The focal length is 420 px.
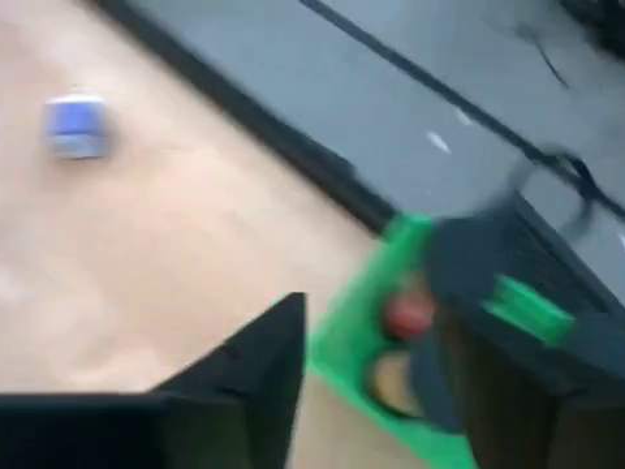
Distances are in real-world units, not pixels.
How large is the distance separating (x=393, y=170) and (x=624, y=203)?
810 millimetres

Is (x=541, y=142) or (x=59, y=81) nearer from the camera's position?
(x=59, y=81)

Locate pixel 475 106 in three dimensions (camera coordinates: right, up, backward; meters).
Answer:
(0.612, 0.479, -1.554)

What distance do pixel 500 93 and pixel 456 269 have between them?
5.429ft

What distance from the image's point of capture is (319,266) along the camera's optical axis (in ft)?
0.990

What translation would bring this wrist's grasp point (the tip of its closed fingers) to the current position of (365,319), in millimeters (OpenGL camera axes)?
(17, -33, -147)

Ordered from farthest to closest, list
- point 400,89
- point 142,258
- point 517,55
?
point 517,55
point 400,89
point 142,258

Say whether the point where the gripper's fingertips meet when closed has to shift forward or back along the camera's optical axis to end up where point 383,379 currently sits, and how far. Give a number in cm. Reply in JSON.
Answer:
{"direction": "forward", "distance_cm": 12.9}

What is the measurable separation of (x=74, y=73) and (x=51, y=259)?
0.171 metres

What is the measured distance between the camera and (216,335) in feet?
0.899

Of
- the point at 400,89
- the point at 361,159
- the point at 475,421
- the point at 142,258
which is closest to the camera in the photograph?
the point at 475,421

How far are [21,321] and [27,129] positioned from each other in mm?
154

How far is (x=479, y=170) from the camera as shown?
1440mm

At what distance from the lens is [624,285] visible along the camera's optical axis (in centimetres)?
128.6

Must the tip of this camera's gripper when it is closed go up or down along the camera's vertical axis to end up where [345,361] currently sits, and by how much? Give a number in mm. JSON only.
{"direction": "down", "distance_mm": 54}

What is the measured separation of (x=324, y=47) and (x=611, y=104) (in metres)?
1.155

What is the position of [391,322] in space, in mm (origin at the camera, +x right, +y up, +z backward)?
(51, -56, -268)

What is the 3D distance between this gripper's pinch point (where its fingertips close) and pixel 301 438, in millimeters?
176

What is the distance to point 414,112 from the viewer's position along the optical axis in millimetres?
1529

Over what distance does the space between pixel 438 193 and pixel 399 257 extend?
1.189 m

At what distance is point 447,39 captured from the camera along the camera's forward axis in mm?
1714

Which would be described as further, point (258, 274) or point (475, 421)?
point (258, 274)

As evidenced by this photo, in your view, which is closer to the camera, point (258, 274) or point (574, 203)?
point (258, 274)

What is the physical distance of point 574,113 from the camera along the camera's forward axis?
1581mm

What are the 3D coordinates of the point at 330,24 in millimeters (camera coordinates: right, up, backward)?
(73, 847, -1699)

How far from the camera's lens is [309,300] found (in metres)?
0.290

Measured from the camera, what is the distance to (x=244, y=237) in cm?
30.7
